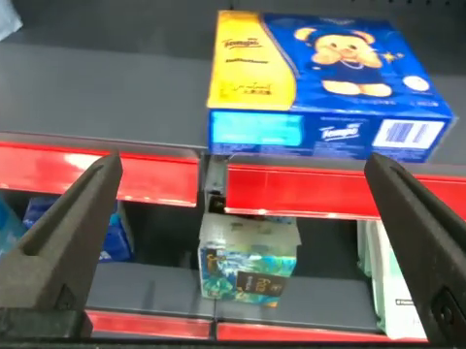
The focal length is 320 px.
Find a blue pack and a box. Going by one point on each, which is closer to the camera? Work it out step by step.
Blue pack: pixel (117, 241), depth ≈ 54.4 cm
Box: pixel (322, 92), depth ≈ 21.4 cm
Depths: 21.4 < 54.4
Closer: box
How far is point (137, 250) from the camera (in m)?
0.613
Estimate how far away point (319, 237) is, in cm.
64.2
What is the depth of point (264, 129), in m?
0.213
